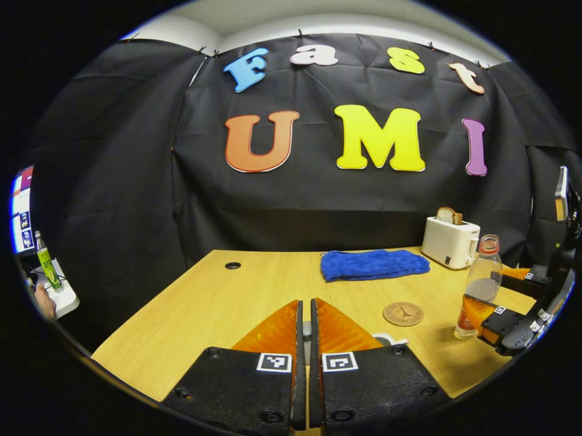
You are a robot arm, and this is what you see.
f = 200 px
The surface at x=416, y=111 closer than the white toaster? Format: JSON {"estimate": false}
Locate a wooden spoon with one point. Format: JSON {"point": null}
distance camera the surface at x=385, y=158
(in millimetres) Format: JSON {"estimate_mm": 593}
Compute the norm of the vector from the surface at x=170, y=260 to the blue cloth seen at x=373, y=264. (in millimetres) Format: JSON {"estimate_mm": 767}
Find a round coaster. Give the pixel, then the depth in millimetres. Format: JSON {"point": [403, 313], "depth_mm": 292}
